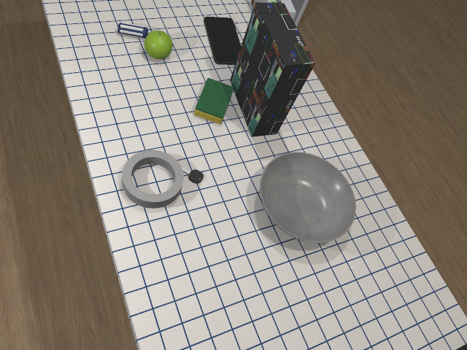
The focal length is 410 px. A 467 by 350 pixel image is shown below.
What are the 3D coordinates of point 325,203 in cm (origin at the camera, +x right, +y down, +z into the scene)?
(18.0, 5.5, 79.4)

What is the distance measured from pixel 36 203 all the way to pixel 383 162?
1408 mm

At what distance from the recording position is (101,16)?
91.9 cm

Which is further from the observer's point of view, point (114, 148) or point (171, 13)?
point (171, 13)

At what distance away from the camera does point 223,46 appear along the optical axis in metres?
0.953

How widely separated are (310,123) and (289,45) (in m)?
0.241

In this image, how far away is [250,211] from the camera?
2.467 feet

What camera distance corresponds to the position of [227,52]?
3.100ft

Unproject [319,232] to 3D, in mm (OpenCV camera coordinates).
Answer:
(157, 105, 749)

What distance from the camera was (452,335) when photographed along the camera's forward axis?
720 millimetres

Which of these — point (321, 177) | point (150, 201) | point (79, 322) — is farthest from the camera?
point (79, 322)

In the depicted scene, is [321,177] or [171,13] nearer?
[321,177]

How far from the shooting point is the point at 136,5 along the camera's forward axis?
0.966m

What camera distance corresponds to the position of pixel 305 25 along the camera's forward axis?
2.196 meters

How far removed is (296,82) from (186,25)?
385mm

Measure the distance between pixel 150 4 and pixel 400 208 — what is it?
1.279 meters

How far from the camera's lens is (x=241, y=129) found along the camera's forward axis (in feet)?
2.782
